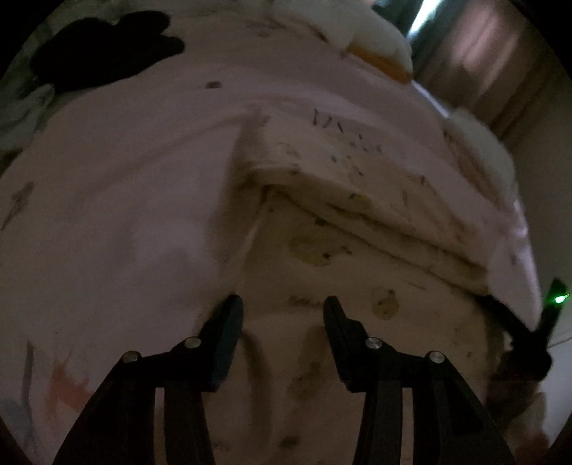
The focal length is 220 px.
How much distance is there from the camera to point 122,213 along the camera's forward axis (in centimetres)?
12.9

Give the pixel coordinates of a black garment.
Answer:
[104,47]

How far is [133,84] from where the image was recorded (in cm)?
20.9

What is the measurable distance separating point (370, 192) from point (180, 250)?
0.183m

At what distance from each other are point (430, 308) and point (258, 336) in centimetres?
15.4

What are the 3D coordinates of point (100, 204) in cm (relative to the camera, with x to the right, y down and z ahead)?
(-14.4, -3.2, 12.6)

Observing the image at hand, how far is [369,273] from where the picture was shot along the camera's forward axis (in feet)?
0.525

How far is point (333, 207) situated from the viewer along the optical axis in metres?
0.173

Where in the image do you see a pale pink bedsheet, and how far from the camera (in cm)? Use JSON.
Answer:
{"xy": [125, 214], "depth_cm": 13.0}

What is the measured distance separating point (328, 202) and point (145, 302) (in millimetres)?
148

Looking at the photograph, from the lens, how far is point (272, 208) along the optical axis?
0.538 feet

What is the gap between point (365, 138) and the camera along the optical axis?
29.1cm

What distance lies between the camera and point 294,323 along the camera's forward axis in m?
0.125

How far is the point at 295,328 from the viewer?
12.3 cm

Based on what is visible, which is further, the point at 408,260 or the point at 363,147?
the point at 363,147

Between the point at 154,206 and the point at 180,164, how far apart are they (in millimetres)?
49

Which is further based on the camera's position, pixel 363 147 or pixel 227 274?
pixel 363 147

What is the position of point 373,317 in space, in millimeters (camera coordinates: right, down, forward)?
(64, 52, 140)
